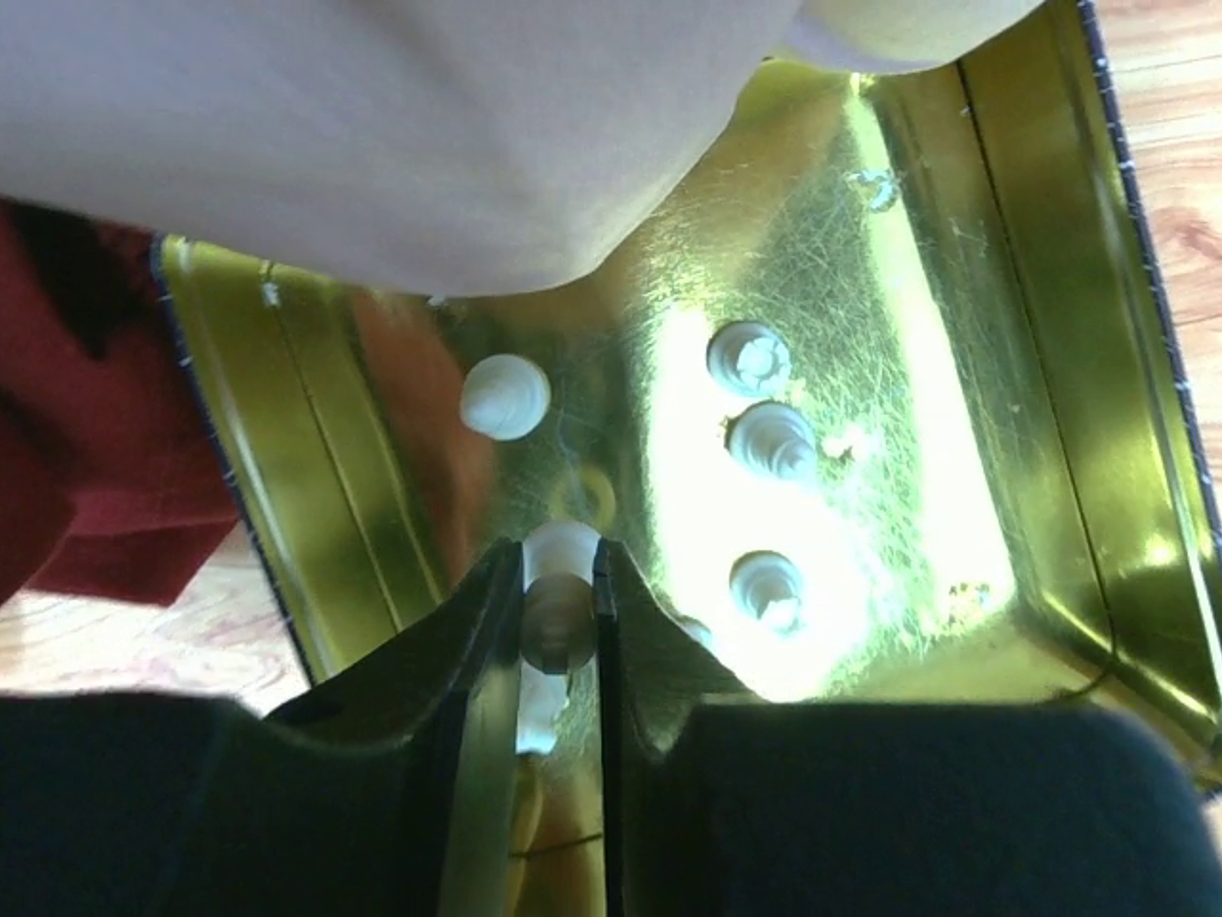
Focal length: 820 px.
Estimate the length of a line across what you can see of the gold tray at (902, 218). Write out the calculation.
Actual span ≈ 17.0 cm
Opposite edges: (283, 608), (1183, 379)
Span in pixels = sqrt((1183 - 283)^2 + (608 - 379)^2) = 929 px
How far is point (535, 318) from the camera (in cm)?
19.7
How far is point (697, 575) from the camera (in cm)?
20.3
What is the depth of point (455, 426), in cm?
20.1
